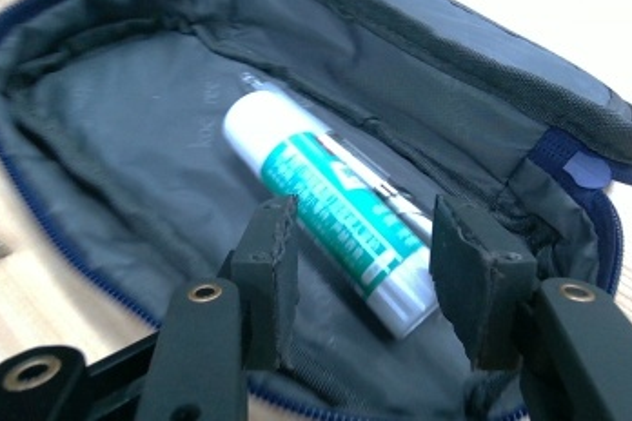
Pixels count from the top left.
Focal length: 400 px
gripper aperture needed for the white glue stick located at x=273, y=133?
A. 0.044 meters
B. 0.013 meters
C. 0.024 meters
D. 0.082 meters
C
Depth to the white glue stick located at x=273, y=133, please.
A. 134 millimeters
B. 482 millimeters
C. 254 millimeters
A
